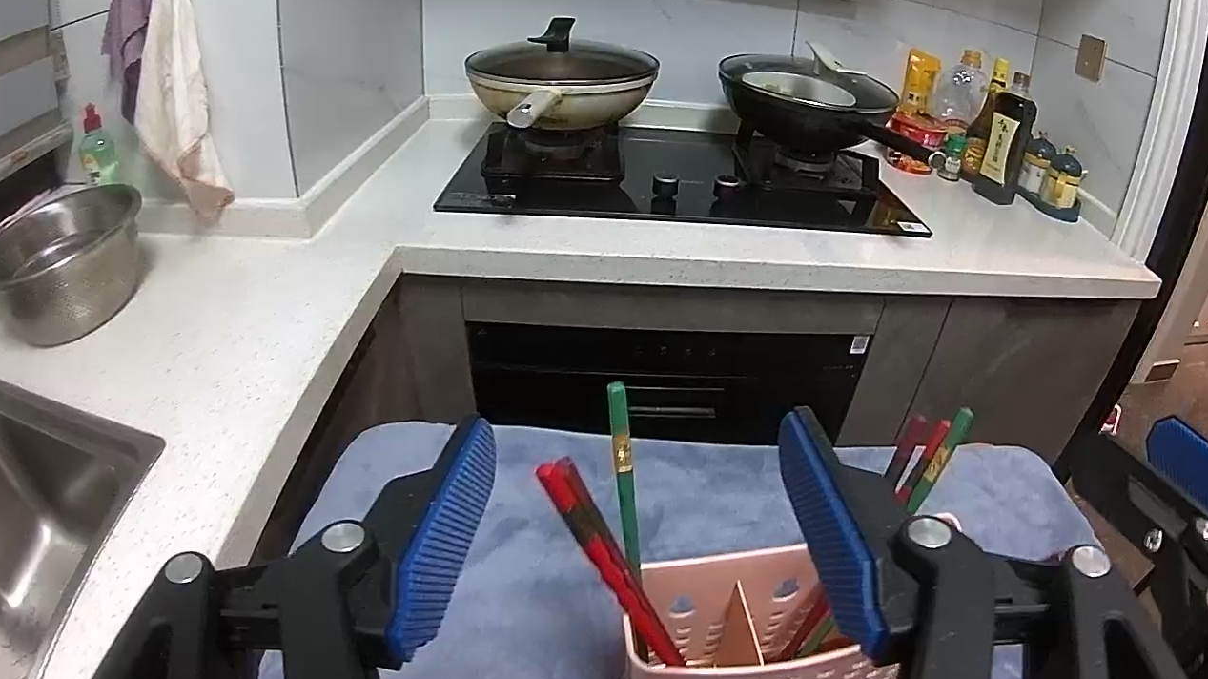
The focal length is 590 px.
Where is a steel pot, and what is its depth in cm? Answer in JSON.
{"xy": [561, 83], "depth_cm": 81.8}
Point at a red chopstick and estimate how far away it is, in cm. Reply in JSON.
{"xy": [608, 561], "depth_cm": 22.3}
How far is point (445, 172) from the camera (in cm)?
94.1
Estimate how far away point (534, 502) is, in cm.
45.7
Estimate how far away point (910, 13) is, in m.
1.136
